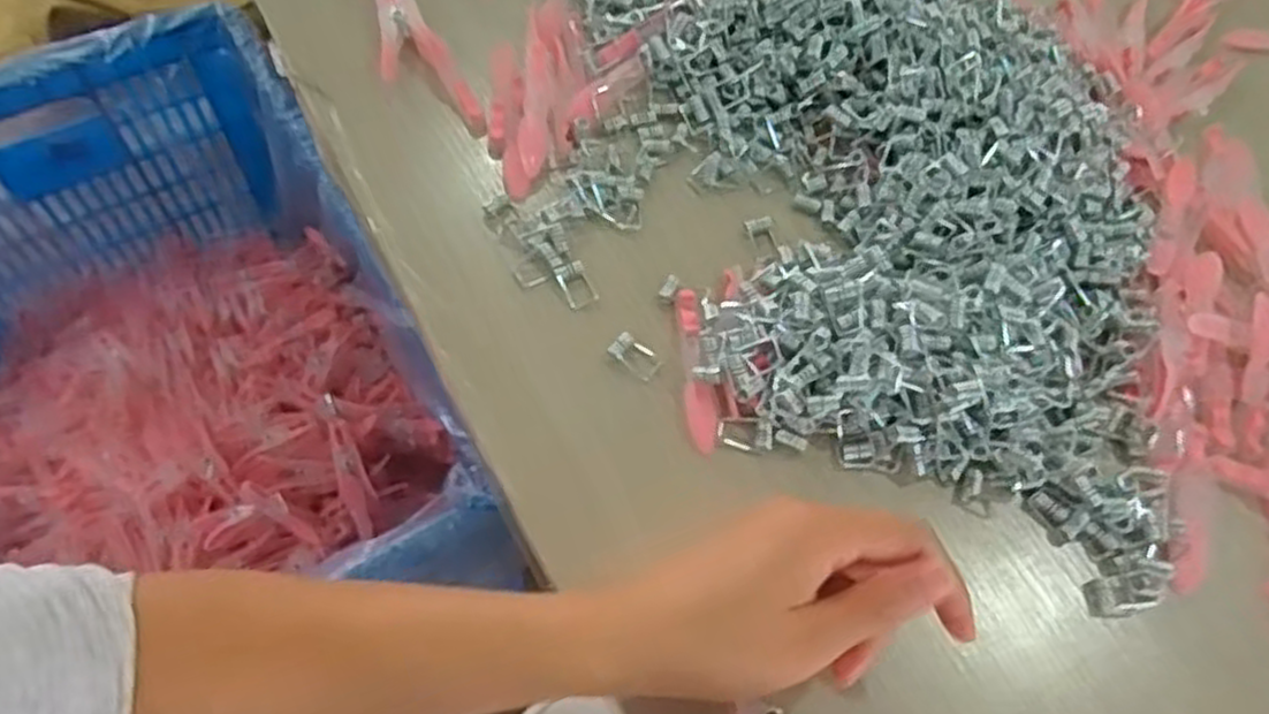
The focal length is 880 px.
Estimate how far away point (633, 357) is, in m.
0.397
